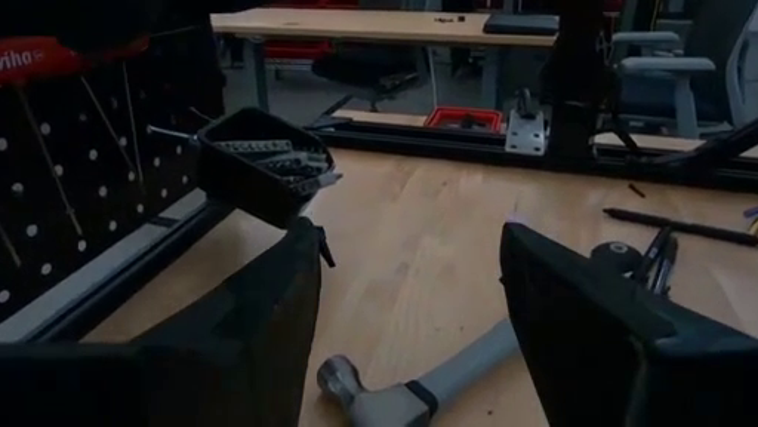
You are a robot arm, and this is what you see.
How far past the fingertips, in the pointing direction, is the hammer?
11.8 centimeters
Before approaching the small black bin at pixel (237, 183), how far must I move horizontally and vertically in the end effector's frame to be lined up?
12.5 centimeters to the left / 10.3 centimeters down
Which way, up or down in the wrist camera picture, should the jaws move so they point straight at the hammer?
down
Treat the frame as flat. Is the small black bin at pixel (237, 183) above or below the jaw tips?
above
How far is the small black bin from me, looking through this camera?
41.8 centimeters
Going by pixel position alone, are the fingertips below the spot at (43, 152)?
yes
